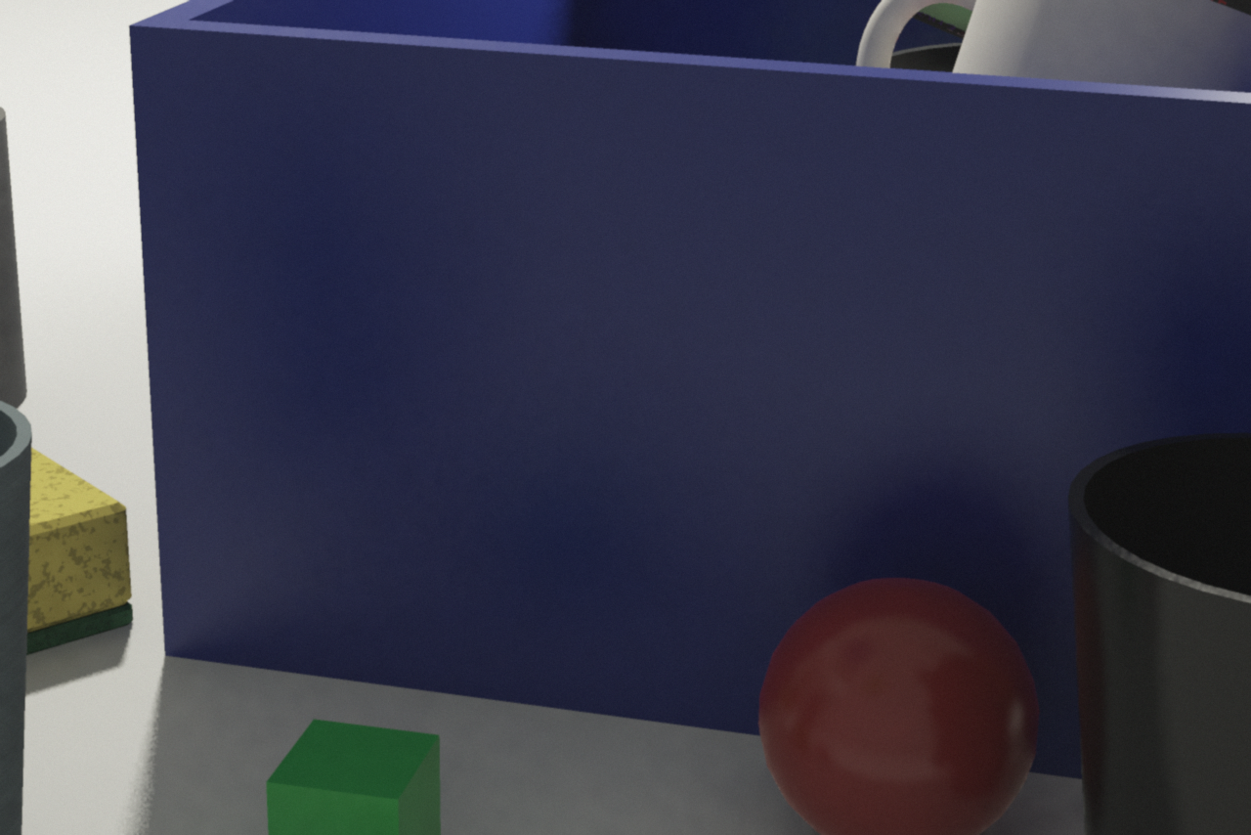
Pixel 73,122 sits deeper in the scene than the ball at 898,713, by 693 mm.
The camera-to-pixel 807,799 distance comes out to 515 mm.
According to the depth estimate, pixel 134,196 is 1062 mm from the camera.
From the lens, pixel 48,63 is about 1328 mm away.
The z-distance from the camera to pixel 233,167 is 572 mm.
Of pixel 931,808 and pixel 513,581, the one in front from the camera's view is pixel 931,808.
